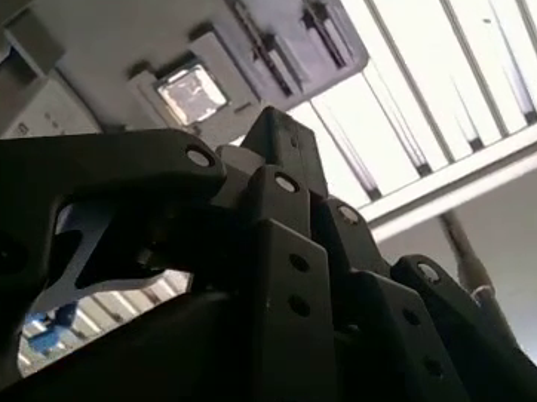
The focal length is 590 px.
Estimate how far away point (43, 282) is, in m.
0.071
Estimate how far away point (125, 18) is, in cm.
35.0
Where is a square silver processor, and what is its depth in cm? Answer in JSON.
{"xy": [192, 92], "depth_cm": 36.3}
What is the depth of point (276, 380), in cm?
6.7
